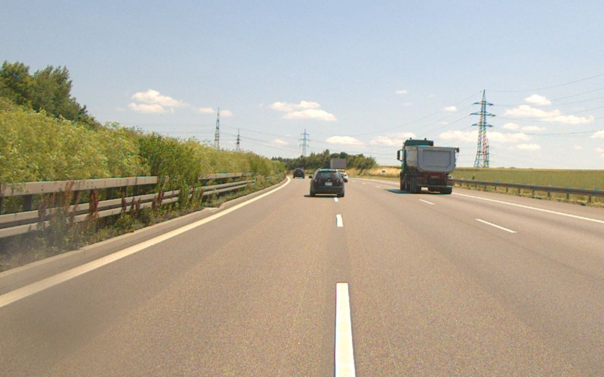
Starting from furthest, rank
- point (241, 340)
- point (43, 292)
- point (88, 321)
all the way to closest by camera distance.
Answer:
point (43, 292)
point (88, 321)
point (241, 340)

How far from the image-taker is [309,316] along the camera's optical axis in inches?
374

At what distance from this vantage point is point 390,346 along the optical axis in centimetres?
791

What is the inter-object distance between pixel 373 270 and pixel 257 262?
2170 millimetres

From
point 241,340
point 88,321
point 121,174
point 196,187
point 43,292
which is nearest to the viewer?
point 241,340

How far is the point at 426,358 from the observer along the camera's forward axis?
739 cm

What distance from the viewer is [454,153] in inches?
2228

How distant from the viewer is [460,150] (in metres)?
56.6

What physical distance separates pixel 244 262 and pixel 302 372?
819cm

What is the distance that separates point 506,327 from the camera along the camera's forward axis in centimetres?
872

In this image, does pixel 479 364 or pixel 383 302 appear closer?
pixel 479 364

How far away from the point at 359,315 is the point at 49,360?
3.39m

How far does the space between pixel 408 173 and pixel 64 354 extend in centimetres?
5939

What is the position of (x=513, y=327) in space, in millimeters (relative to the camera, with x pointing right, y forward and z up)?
(2125, 8821, -1335)

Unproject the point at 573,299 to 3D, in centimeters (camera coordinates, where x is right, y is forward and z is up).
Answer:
(335, 1079, -131)

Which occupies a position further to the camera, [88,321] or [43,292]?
[43,292]

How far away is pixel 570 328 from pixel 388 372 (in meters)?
2.75

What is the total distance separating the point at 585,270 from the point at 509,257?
2090 mm

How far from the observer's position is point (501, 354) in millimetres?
7568

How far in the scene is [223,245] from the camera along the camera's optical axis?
18424 millimetres

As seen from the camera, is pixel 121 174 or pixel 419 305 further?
pixel 121 174

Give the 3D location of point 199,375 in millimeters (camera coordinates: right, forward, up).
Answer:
(-776, 6894, -1354)

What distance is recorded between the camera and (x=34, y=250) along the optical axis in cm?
1511
